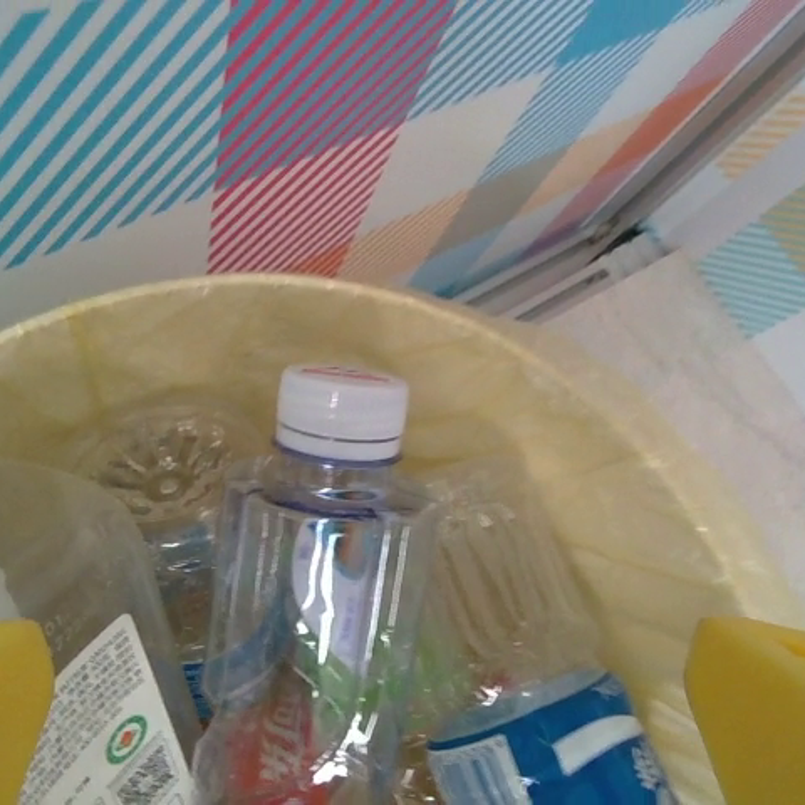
To bring the fingertips to the blue-labelled bottle near (x=540, y=755), the gripper must move 5 cm to the right, 8 cm down and 4 cm forward.
The bin near (x=574, y=428) lies roughly 13 cm from the fingertips.
